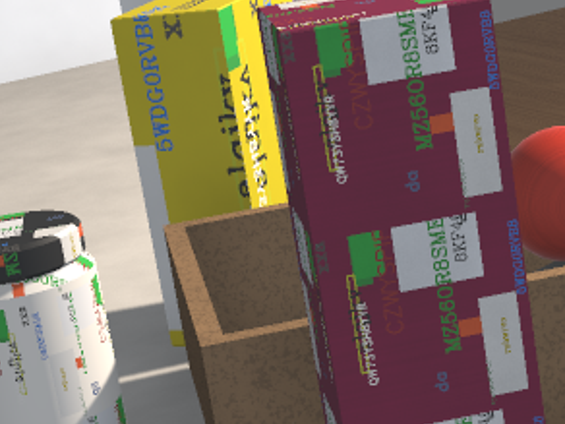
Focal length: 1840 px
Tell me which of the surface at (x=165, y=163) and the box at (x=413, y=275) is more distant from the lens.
That's the surface at (x=165, y=163).
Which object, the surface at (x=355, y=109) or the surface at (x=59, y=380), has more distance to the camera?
The surface at (x=59, y=380) is further.
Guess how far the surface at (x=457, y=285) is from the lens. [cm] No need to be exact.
64 cm from the camera.
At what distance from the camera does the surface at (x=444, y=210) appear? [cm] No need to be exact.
63 cm.
